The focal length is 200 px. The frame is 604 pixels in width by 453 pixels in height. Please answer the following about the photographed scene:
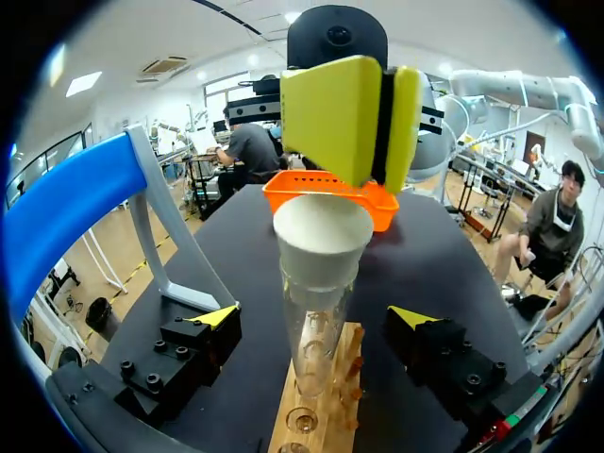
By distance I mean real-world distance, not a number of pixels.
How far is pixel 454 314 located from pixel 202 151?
7.082 feet

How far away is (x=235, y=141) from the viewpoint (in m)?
1.438

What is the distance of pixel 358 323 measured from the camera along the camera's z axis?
0.241 meters

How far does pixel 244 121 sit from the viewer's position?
0.116 m

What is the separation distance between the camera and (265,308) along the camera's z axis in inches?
10.99

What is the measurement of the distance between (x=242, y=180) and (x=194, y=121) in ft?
6.248

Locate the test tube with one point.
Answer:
(315, 345)

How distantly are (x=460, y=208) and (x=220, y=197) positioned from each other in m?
3.024

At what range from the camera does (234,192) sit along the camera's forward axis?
6.242ft

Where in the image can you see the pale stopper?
(321, 246)

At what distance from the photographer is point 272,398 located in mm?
168

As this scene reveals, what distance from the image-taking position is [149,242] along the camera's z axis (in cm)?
21.7

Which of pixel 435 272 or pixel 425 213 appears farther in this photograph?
pixel 425 213

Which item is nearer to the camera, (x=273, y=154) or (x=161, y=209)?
(x=161, y=209)

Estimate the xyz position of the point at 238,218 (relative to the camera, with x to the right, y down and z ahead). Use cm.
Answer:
(-19.0, -4.6, 49.4)

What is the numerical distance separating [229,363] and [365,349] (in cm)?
17.4

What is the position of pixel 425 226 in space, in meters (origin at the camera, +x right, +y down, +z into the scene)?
(0.290, -0.026, 0.455)

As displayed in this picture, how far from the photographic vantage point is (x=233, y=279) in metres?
0.325

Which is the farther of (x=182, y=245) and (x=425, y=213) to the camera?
(x=425, y=213)
